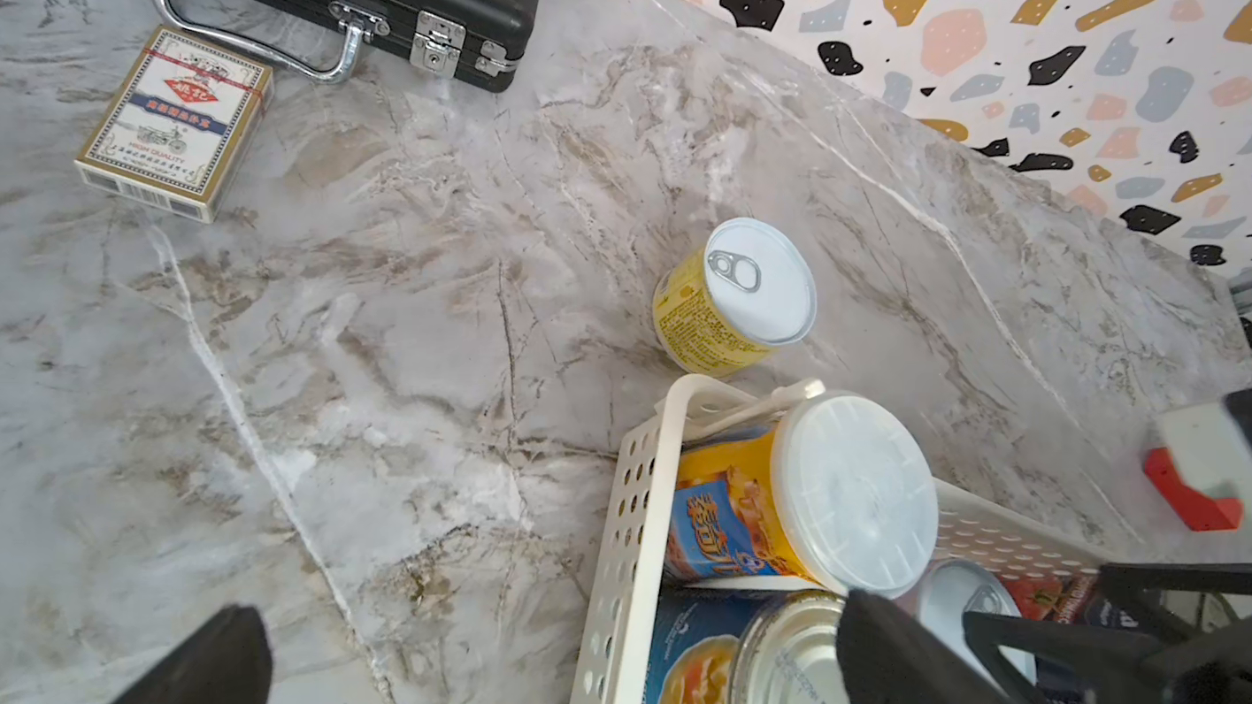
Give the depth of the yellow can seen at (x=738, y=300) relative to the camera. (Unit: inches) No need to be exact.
13 inches
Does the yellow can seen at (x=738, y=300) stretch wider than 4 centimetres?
Yes
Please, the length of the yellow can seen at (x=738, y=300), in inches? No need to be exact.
4 inches
